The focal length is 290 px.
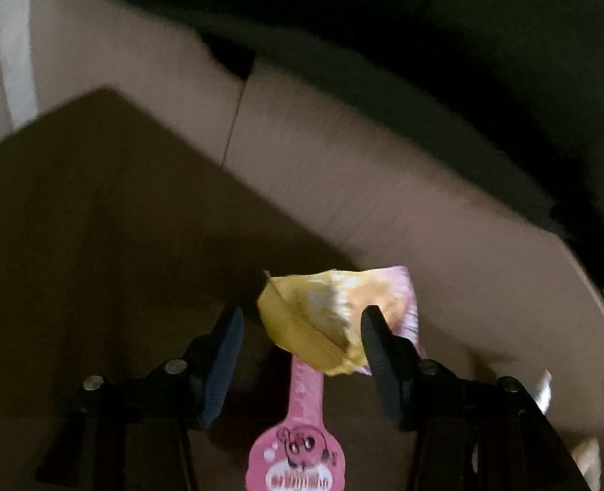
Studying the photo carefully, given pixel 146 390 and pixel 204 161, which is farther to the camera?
pixel 204 161

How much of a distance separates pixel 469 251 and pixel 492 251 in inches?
0.57

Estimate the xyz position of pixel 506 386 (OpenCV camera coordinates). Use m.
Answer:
(0.062, 0.044, 0.065)

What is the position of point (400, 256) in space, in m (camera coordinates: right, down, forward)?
(0.063, 0.007, 0.178)

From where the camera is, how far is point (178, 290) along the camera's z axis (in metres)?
0.140

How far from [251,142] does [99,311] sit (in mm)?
135

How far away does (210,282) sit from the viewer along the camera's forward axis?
0.150m

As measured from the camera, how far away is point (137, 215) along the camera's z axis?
5.95 inches

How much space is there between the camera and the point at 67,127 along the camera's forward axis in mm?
157

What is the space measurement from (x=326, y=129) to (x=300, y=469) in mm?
168

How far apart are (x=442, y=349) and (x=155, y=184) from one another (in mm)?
232

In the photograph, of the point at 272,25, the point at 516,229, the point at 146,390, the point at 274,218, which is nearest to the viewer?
the point at 146,390

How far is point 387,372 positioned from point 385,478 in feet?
0.338

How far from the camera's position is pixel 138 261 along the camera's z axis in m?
0.138

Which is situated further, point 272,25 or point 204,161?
point 204,161

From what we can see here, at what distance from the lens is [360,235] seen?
0.183 m

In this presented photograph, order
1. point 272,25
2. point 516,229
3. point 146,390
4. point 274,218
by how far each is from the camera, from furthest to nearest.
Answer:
point 274,218
point 516,229
point 272,25
point 146,390

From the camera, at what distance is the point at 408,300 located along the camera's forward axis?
0.519 ft

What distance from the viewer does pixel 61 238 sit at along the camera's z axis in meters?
0.122

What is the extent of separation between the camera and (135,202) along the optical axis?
0.155 m

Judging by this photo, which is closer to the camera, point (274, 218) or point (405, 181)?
point (405, 181)

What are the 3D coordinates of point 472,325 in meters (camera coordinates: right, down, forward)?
(0.126, 0.061, 0.184)

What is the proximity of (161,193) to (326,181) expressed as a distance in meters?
0.104
